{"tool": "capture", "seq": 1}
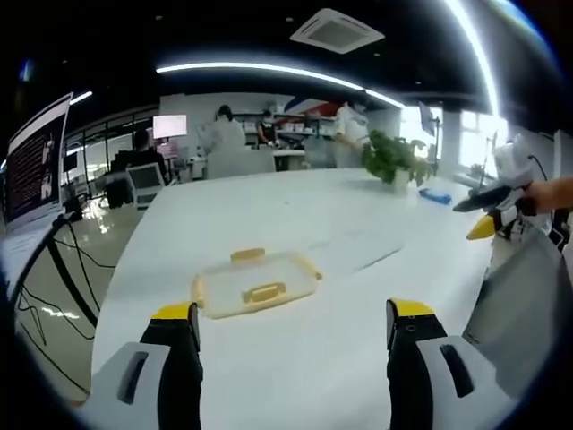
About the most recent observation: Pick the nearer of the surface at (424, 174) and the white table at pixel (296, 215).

The white table at pixel (296, 215)

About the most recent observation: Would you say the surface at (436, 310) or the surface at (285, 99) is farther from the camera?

The surface at (285, 99)

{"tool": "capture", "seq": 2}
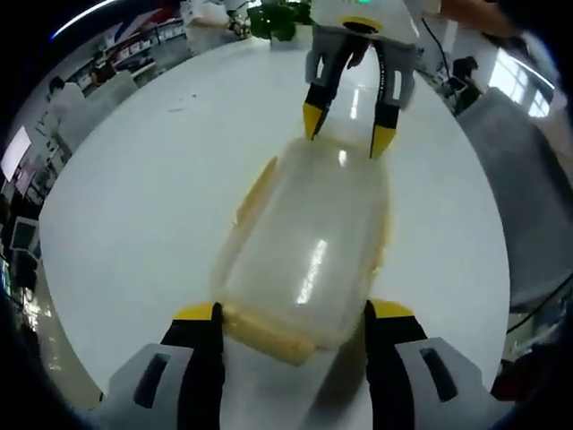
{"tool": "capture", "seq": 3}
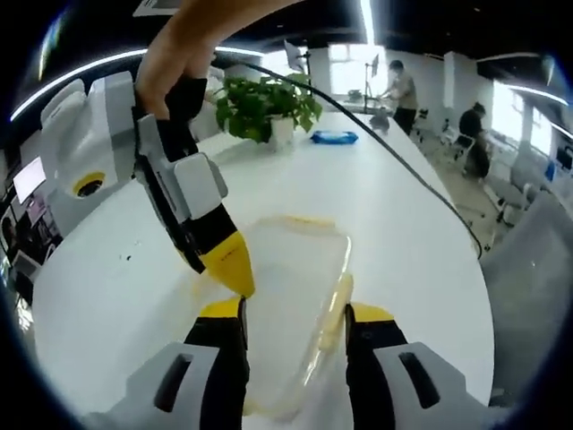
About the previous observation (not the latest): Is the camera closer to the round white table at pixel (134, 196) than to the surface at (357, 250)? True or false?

False

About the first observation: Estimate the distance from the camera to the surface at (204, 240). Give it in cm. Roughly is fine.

40 centimeters

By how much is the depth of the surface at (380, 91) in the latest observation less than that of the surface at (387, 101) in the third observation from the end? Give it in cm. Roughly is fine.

143 centimeters

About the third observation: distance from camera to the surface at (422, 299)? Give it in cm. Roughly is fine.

17 centimeters

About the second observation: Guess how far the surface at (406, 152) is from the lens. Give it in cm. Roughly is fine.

20 centimeters

